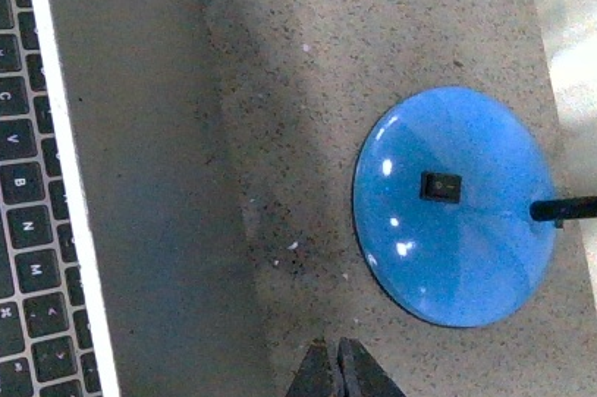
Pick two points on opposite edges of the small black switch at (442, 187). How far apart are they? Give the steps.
Real size: about 2.1 cm
Opposite edges: (421, 187), (461, 187)
Size in pixels = 461 - 421 = 40 px
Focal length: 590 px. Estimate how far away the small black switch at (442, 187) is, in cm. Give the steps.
Depth = focal length * real size / size in pixels = 590 * 2.1 / 40 = 31.0 cm
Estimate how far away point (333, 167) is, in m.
0.32
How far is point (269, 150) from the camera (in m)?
0.30
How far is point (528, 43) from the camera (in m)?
0.38
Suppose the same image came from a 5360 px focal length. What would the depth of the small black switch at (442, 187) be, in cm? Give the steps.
Depth = focal length * real size / size in pixels = 5360 * 2.1 / 40 = 281.4 cm
